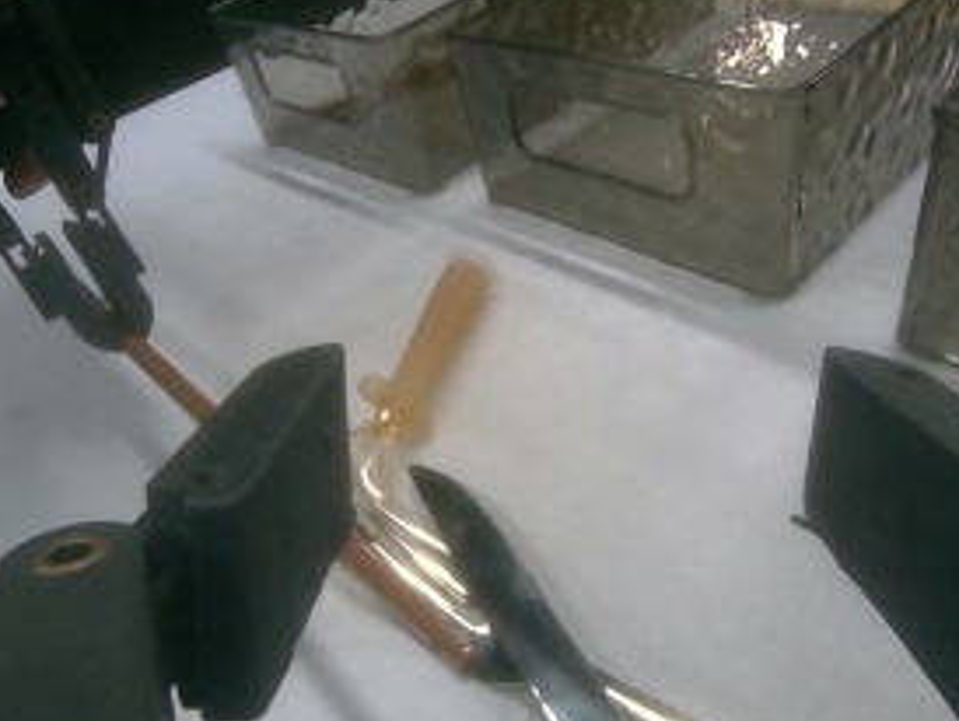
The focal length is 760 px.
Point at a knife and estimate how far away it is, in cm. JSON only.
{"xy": [565, 680], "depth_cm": 17.5}
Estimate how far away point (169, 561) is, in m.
0.068
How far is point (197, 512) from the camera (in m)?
0.067
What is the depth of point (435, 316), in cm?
28.0
